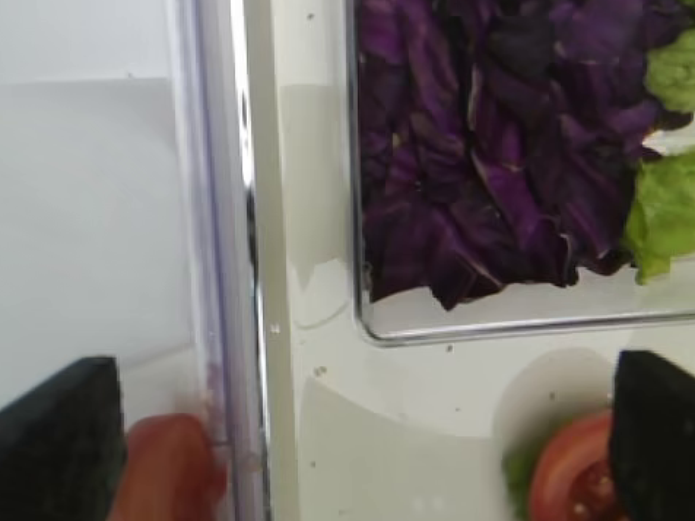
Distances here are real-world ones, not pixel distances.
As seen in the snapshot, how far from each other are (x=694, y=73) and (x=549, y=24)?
0.052 metres

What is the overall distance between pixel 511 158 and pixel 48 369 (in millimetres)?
170

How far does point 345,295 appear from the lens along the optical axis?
9.86 inches

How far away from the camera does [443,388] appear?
260 millimetres

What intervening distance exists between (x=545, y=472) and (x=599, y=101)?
122 millimetres

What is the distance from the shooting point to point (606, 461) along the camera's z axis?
10.6 centimetres

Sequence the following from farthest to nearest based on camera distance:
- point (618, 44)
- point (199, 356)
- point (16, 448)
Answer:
point (199, 356), point (618, 44), point (16, 448)

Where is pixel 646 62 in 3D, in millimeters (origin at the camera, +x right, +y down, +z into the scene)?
(94, -63, 223)

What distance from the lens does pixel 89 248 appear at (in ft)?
0.792

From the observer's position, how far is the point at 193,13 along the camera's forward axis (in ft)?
0.753

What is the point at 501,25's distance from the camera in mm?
216

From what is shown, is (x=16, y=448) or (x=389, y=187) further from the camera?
(x=389, y=187)

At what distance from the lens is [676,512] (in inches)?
3.45

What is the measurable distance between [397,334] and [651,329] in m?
0.094

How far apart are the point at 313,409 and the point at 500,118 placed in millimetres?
120

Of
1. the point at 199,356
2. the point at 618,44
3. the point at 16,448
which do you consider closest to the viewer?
the point at 16,448

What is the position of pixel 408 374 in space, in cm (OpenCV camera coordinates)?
(2.2, 4.1, 25.8)

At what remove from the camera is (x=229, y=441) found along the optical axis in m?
0.254

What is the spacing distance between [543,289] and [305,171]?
0.311 feet

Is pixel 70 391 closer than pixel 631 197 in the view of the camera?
Yes

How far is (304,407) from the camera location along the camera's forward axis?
257 mm

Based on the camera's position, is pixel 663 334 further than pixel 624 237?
Yes

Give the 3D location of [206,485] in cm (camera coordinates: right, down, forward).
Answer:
(-4.6, 7.4, 24.1)
